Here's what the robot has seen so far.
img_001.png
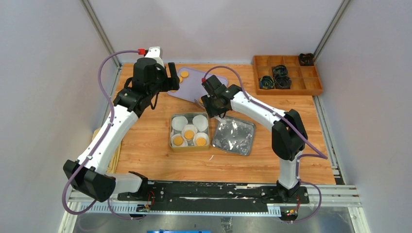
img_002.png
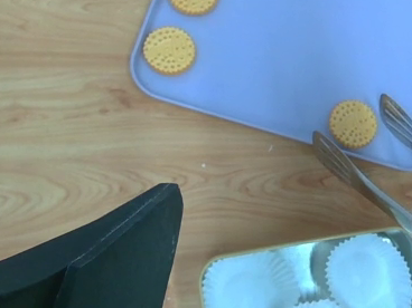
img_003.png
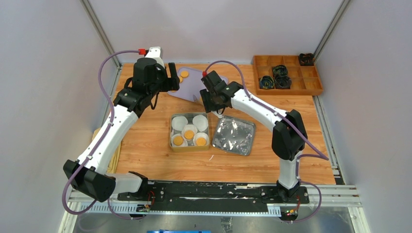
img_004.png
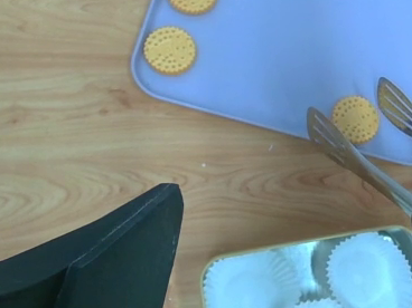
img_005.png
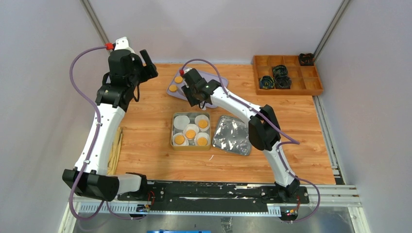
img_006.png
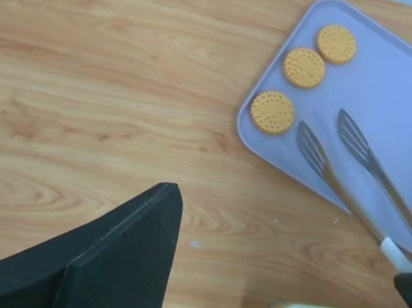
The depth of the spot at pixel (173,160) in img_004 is 17.8 inches.
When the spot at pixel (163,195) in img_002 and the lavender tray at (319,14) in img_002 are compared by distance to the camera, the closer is the spot at pixel (163,195) in img_002.
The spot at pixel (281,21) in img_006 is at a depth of 21.6 inches.
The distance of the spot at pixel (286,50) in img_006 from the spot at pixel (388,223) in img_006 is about 8.8 inches.
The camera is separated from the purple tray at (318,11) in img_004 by 19.0 inches.
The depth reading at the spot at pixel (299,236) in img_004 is 17.2 inches.
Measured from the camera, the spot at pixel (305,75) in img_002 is 18.5 inches away.
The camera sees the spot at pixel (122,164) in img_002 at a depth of 17.8 inches.
